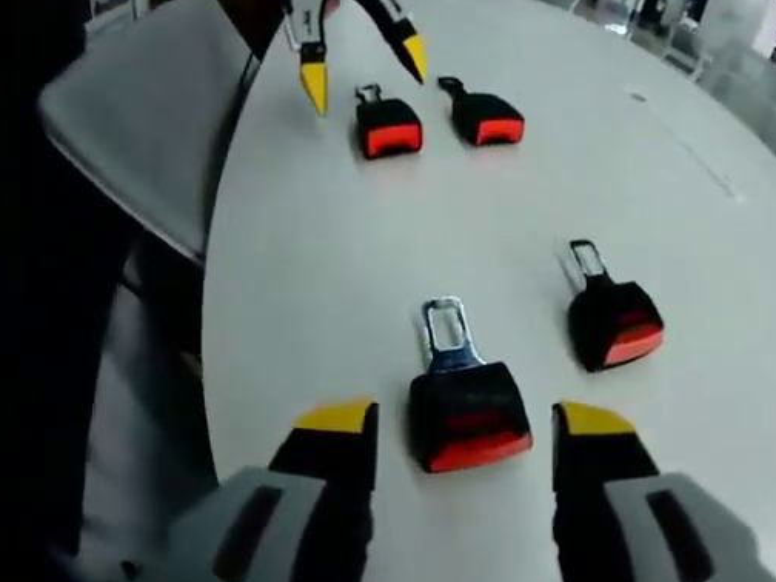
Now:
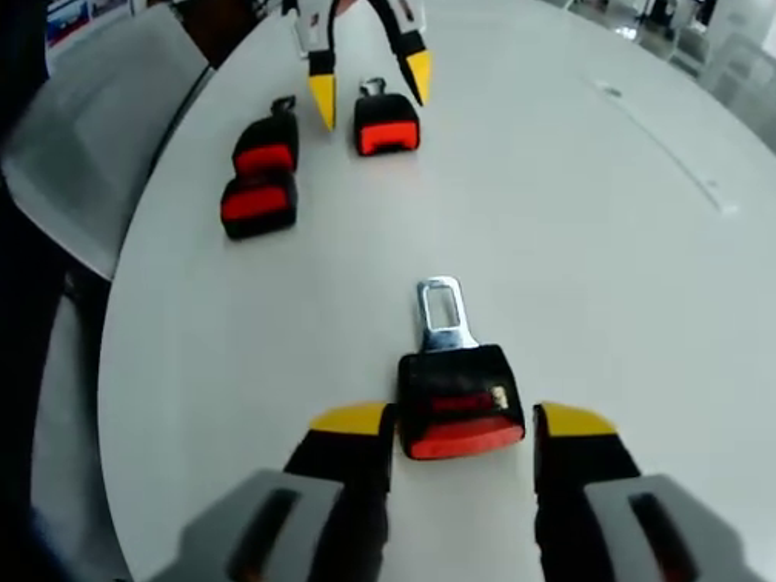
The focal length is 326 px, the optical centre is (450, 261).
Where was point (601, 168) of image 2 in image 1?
[646, 164]
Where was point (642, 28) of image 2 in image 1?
[633, 24]
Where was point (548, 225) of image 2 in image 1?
[624, 207]
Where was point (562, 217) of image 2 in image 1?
[631, 201]
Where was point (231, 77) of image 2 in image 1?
[282, 68]
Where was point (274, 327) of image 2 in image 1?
[444, 288]
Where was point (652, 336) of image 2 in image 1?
[704, 286]
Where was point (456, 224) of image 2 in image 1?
[564, 204]
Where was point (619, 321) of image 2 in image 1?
[683, 275]
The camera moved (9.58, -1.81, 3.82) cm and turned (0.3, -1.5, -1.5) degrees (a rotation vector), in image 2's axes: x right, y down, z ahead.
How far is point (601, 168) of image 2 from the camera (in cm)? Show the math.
In image 1: (646, 164)
Lens distortion: too large to triangulate
Depth ≈ 26.7 cm
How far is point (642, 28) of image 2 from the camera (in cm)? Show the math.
In image 1: (633, 24)
Lens distortion: too large to triangulate
Depth ≈ 350.0 cm
